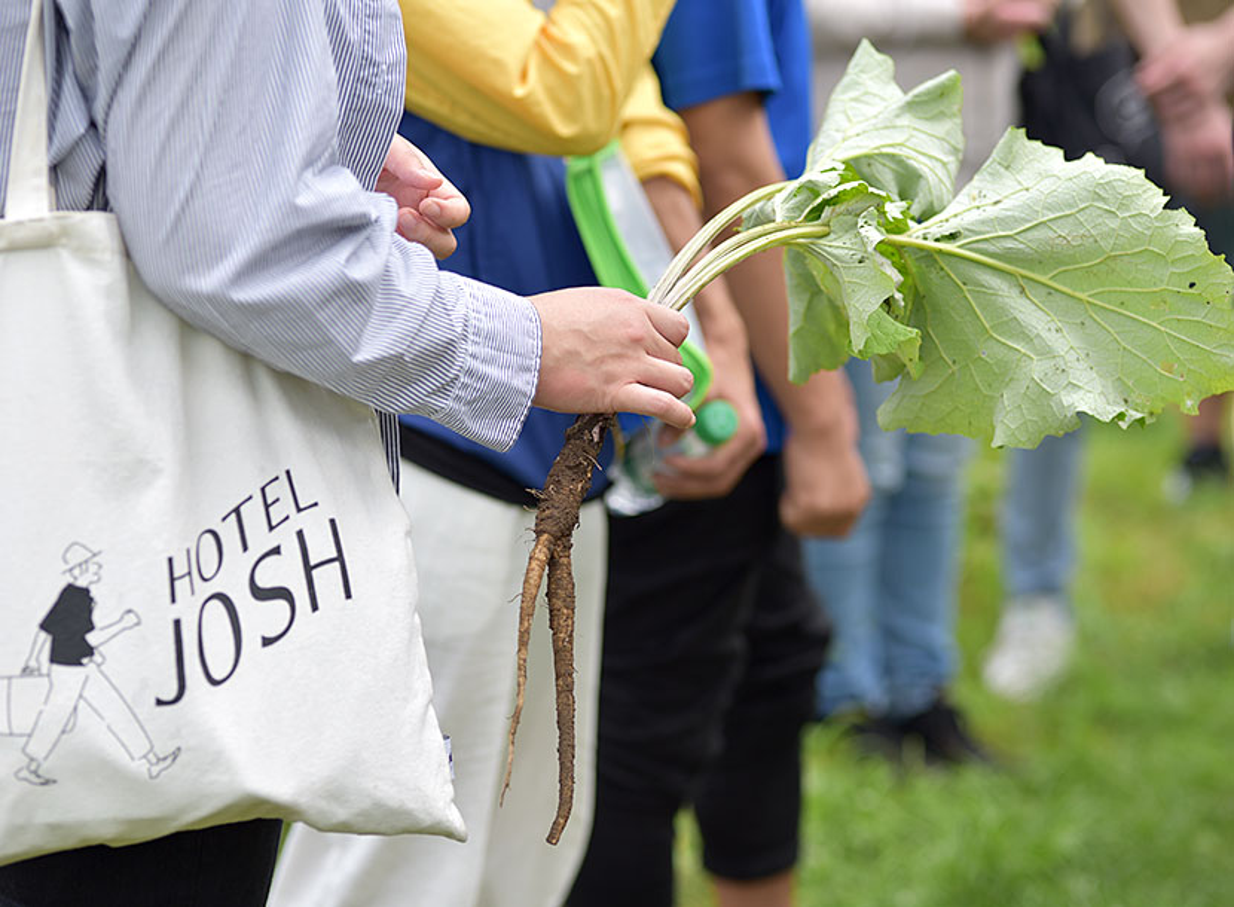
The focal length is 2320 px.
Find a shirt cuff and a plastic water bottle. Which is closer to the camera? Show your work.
Shirt cuff: pixel (494, 366), depth: about 152.7 cm
Plastic water bottle: pixel (651, 457), depth: about 206.9 cm
Comparison: 152.7 < 206.9
Closer: shirt cuff
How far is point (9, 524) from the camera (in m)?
1.411
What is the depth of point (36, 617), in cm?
141.4
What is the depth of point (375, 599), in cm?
149.8
